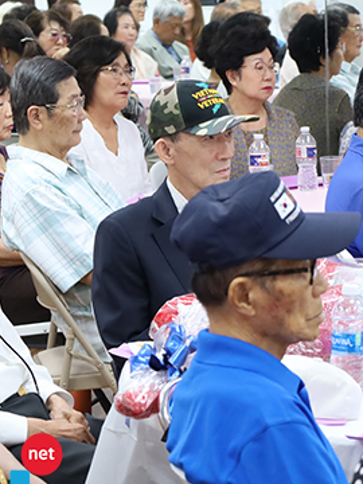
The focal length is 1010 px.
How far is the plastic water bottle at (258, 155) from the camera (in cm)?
524.2
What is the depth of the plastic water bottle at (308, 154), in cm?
509.8
